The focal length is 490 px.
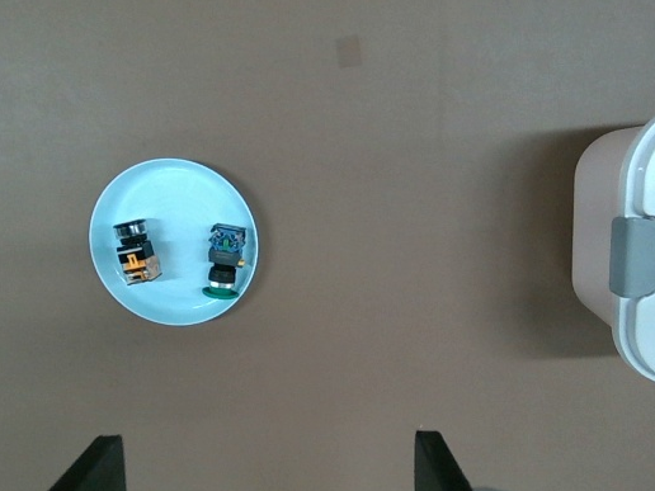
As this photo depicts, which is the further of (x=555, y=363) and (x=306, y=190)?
(x=555, y=363)

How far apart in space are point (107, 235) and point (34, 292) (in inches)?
4.63

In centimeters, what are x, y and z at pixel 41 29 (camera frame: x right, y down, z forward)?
(-29.6, -22.4, 49.6)

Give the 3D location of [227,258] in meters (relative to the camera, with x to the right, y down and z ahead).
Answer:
(-0.106, 0.014, 0.516)

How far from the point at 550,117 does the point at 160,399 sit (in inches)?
21.15

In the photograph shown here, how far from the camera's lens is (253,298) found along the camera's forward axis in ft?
1.818

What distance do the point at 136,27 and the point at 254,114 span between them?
14.9 centimetres

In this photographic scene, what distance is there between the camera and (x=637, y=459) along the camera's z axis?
59.5 centimetres

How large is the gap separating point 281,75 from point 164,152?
149 mm

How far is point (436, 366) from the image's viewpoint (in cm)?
57.1

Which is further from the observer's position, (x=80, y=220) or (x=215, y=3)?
(x=80, y=220)

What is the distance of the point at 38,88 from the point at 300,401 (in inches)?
17.78

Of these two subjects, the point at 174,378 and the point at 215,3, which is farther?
the point at 174,378

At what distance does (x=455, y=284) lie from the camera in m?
0.554

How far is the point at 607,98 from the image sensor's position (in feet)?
1.701

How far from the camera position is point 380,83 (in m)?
0.512

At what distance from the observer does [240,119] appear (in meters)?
0.517

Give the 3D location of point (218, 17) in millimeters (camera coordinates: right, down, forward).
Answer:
(-110, -232, 497)

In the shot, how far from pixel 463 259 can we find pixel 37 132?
48.4 centimetres

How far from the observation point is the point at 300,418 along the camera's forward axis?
582mm

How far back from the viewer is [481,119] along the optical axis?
521 mm
